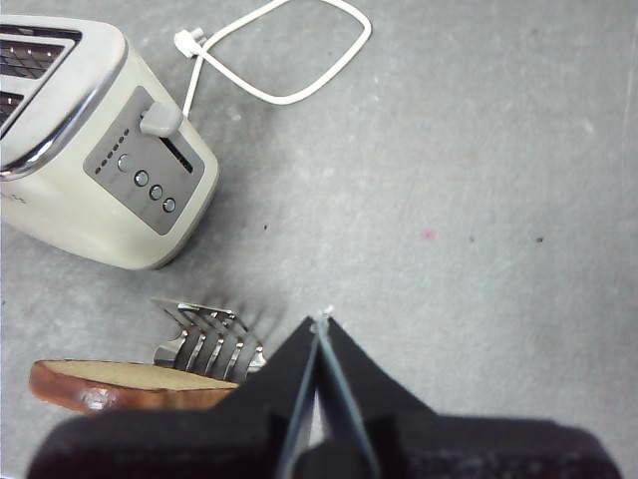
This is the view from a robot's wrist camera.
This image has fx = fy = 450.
The button @ 141,179 — how far ahead of the fingertips along the approach axis? Tell me briefly.

Still 24.8 centimetres.

Checking alignment with the button @ 141,179: does the arm go left or right? Tell me briefly.

Left, as far as I can tell.

Which way is the toaster @ 110,175 from the gripper, left or right? Tell me briefly.

Confirmed: left.

the depth at the toaster @ 110,175? Tell me briefly.

I'd say 34.5 centimetres.

